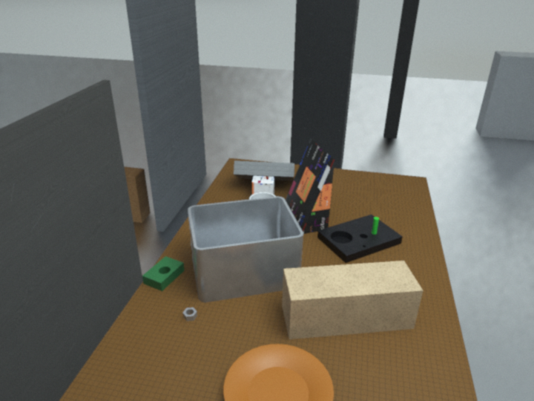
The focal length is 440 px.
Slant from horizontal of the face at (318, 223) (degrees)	90
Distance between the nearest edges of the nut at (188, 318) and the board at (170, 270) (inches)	2.8
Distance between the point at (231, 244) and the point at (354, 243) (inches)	11.0
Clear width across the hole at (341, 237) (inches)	1.7
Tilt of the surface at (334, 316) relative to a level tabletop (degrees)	90
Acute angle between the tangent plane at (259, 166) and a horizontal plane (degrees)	58
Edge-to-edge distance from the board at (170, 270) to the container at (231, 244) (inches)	0.7
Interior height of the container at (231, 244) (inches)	4.1
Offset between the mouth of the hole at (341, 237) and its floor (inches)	0.5
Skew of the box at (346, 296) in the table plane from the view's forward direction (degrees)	83
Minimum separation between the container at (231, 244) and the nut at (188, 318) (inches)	1.0
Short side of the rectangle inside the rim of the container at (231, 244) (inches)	5.1
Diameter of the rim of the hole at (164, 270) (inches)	0.8
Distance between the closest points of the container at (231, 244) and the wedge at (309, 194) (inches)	2.3
